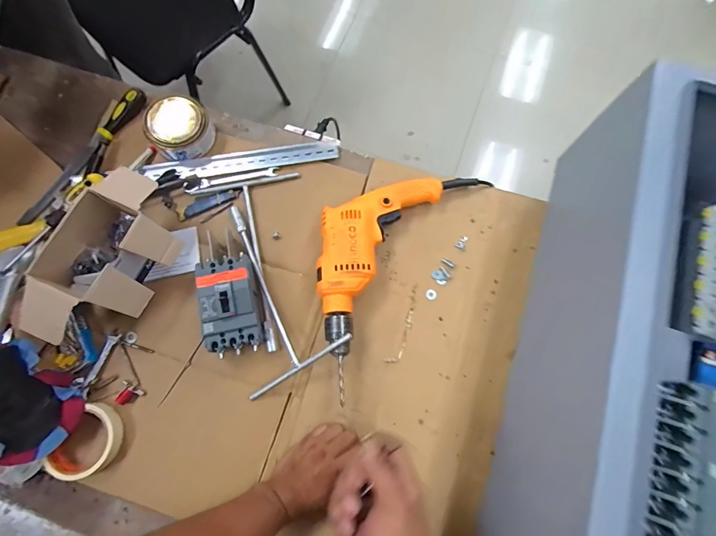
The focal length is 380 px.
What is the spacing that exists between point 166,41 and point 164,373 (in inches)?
35.40

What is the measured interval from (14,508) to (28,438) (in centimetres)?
13.6

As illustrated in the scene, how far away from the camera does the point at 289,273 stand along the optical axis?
615 mm

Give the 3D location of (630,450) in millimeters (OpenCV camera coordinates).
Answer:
(238, 160, 334)

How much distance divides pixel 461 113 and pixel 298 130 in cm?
95.6

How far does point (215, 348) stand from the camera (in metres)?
0.54

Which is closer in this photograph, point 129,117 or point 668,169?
point 668,169

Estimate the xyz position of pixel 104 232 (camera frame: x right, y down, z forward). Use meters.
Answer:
(-0.384, -0.054, 0.578)

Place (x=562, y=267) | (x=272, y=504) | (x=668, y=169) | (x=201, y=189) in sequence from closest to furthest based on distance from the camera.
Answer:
(x=668, y=169)
(x=272, y=504)
(x=201, y=189)
(x=562, y=267)

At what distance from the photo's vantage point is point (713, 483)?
1.277 feet

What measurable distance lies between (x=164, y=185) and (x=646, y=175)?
671mm

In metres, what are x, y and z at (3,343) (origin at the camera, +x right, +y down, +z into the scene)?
(-0.508, 0.108, 0.547)

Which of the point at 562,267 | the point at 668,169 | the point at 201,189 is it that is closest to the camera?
the point at 668,169

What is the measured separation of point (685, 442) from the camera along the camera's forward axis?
0.41 metres

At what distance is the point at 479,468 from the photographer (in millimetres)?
531

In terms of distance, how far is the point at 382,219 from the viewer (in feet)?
1.97

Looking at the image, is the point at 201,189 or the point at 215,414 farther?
the point at 201,189

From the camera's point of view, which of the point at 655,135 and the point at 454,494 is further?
the point at 454,494

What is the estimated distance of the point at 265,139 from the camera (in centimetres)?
68.5

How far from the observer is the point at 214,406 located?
569 mm

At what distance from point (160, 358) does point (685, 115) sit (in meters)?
0.75

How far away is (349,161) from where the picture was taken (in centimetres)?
67.1

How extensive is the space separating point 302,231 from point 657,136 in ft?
1.58
